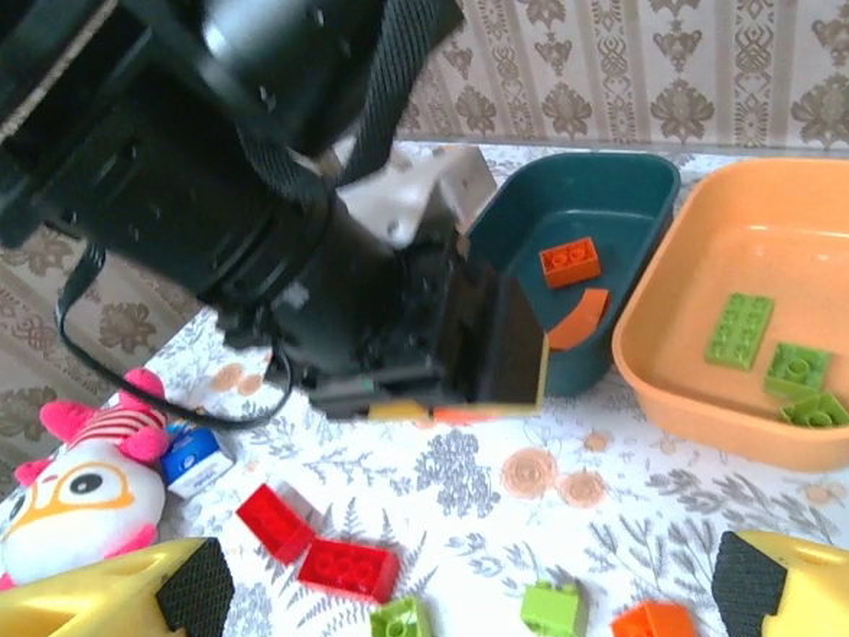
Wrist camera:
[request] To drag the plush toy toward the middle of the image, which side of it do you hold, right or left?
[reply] right
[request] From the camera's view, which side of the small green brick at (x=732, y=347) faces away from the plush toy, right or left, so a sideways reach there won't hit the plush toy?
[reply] right
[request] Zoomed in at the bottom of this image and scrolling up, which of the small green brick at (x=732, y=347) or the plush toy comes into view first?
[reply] the plush toy
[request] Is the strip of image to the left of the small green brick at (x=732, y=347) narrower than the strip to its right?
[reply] no
